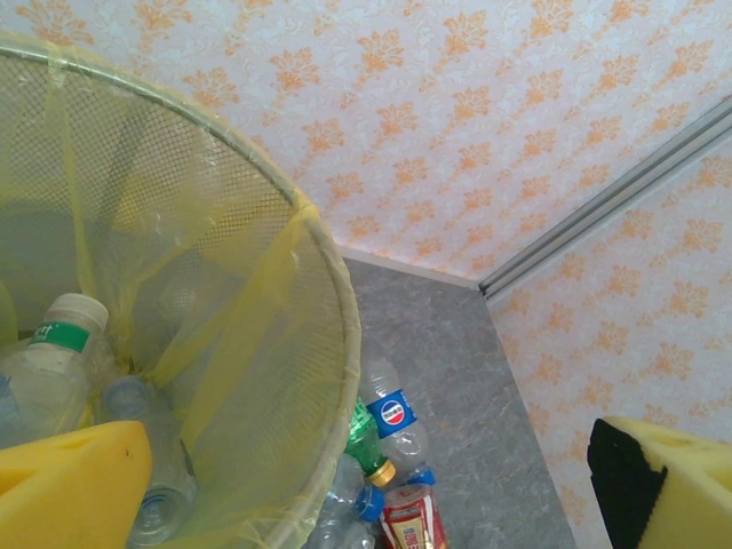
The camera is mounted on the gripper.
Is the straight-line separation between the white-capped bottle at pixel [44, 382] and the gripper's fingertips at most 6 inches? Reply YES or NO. NO.
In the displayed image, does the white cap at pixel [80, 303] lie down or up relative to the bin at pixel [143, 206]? Down.
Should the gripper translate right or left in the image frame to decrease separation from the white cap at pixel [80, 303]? Left.
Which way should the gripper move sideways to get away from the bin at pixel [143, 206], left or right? Right.
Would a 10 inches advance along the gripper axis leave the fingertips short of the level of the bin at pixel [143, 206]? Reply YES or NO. NO.
